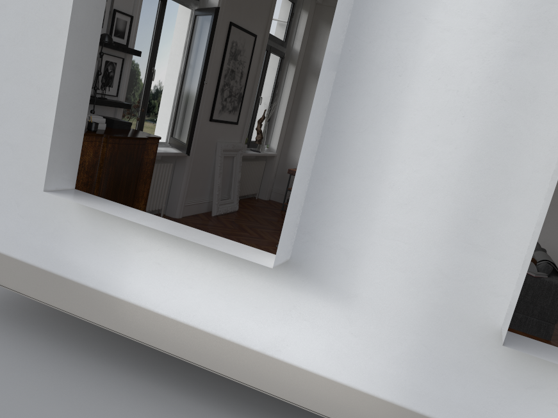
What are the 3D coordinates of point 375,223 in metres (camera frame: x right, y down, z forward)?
(0.56, 0.09, 3.29)

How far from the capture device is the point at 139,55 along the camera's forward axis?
5662mm

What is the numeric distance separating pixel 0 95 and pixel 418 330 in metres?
3.31

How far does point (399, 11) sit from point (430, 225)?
47.3 inches

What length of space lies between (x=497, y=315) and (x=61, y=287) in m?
2.96

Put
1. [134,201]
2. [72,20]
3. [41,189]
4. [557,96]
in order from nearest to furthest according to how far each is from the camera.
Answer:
[557,96], [72,20], [41,189], [134,201]

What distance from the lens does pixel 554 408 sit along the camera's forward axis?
3036 mm

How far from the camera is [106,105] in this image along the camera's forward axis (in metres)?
5.40

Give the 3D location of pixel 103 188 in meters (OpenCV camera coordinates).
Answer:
(-1.48, -0.17, 4.84)

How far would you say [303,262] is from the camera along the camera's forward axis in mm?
3463

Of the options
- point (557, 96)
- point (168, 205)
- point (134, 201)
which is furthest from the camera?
point (168, 205)

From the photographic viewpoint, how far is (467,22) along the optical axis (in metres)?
3.02

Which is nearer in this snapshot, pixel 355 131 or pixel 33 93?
pixel 355 131

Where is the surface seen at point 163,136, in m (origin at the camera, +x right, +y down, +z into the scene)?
(-1.53, -0.96, 7.58)

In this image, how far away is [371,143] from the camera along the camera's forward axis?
326cm

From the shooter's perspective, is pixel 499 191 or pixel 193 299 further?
pixel 193 299

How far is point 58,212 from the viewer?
4067 mm

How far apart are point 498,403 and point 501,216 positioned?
3.48ft

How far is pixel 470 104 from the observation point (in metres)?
3.05

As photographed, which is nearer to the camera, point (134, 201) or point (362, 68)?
point (362, 68)

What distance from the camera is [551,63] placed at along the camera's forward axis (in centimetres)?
290

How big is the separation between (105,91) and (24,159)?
1.61m

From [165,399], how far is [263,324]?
1.02 metres
